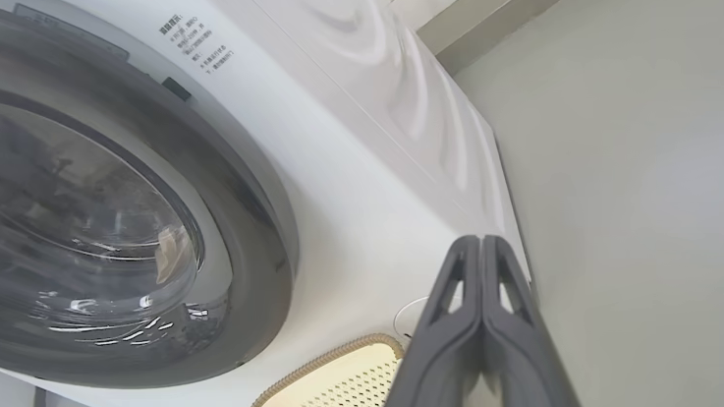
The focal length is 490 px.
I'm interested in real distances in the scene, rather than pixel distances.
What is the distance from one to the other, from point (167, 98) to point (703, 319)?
0.534 meters

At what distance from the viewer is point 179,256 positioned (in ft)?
1.854

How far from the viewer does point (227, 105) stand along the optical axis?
0.435 meters

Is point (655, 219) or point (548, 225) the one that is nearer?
point (655, 219)

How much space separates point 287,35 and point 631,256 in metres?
0.464

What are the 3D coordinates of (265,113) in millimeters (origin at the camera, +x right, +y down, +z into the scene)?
(-80, -76, 435)

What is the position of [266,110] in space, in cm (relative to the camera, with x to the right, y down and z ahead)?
(-7.9, -7.8, 43.4)

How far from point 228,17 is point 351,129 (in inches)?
5.04

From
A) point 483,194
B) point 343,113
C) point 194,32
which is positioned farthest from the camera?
point 483,194

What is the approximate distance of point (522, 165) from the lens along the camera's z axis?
82.3 cm

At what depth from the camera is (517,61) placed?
1067 mm

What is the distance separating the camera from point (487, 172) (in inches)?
29.08

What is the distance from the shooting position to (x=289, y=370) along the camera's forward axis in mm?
686

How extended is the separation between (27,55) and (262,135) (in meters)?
0.162

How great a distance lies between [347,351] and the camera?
62.3cm

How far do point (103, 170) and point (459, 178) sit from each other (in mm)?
372

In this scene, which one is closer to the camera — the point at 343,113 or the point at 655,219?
the point at 343,113

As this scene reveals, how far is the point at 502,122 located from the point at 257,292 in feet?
2.094

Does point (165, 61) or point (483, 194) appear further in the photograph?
point (483, 194)

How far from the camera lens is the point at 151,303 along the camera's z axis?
0.613 m

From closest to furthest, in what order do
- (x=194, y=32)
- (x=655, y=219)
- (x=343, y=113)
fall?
(x=194, y=32) → (x=343, y=113) → (x=655, y=219)

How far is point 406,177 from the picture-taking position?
486 millimetres

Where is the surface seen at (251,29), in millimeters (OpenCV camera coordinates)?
(-85, -137, 406)
